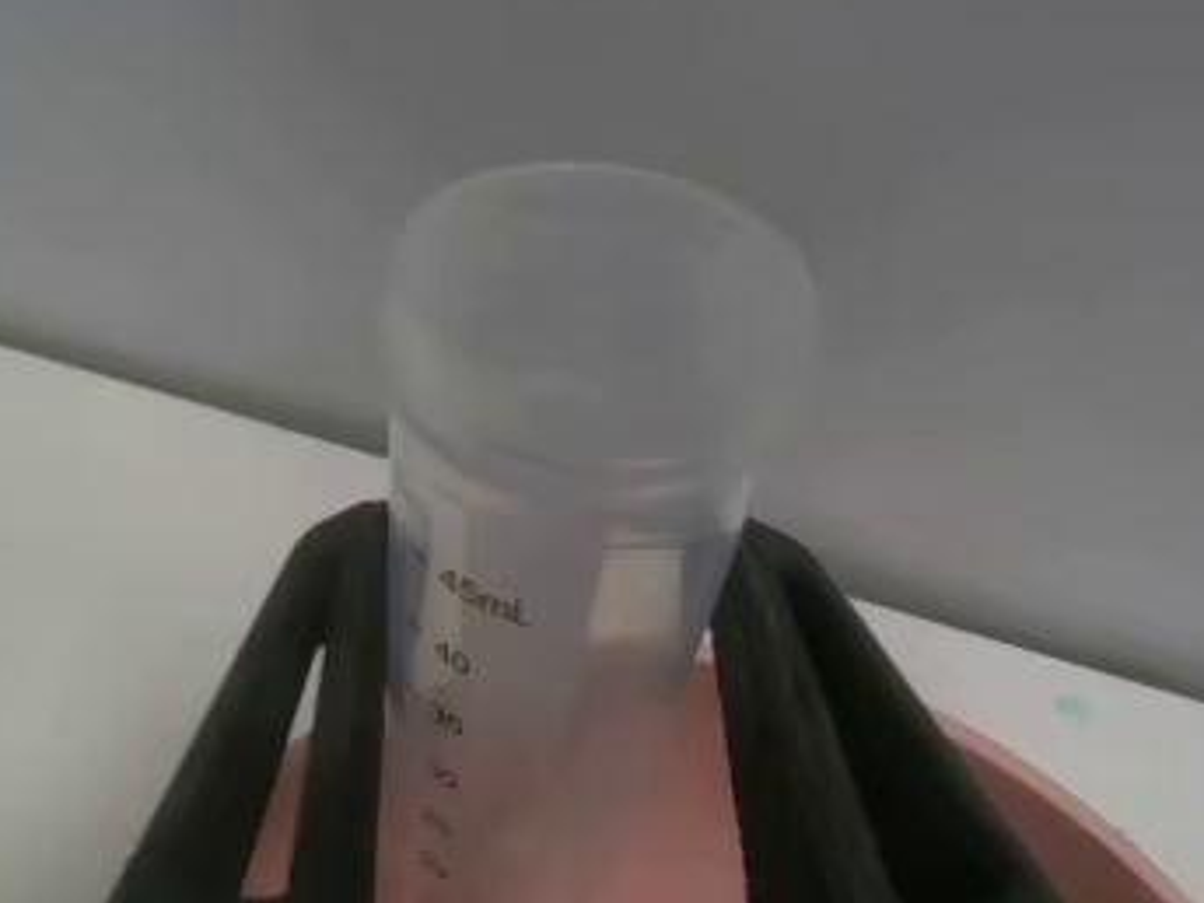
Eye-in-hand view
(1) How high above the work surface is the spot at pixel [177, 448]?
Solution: Relative to the work surface, the height of the spot at pixel [177, 448] is 0.0 inches.
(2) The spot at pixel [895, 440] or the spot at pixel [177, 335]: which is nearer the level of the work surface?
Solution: The one that's lower is the spot at pixel [177, 335].
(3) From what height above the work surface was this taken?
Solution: The camera is 8.0 inches above the work surface.
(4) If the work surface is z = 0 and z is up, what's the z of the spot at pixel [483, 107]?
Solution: Relative to the work surface, the height of the spot at pixel [483, 107] is 3.6 inches.
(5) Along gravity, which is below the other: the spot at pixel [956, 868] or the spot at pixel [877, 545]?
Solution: Of the spot at pixel [956, 868] and the spot at pixel [877, 545], the spot at pixel [877, 545] is lower.
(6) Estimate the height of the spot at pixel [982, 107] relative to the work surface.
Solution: Relative to the work surface, the height of the spot at pixel [982, 107] is 4.3 inches.
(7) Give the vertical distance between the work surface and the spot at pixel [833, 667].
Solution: Measured up from the work surface, the spot at pixel [833, 667] is at 4.5 inches.
